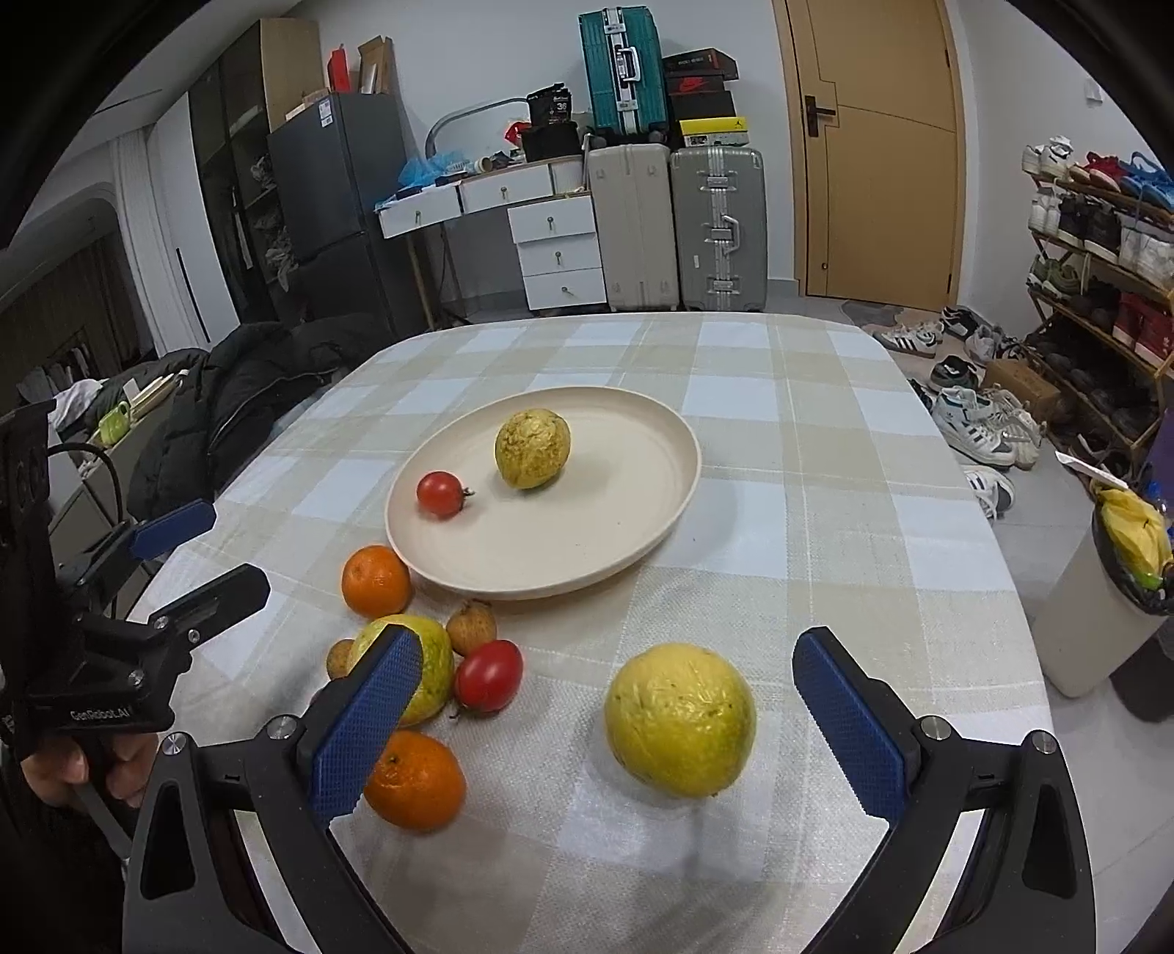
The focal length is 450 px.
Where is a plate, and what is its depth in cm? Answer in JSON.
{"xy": [629, 475], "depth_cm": 28.8}
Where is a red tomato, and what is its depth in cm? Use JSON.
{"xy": [486, 680], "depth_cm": 17.4}
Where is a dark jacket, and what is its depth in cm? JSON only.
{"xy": [263, 369], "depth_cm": 66.8}
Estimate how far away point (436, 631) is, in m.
0.18
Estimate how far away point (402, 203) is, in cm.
153.1
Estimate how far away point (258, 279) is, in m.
1.85
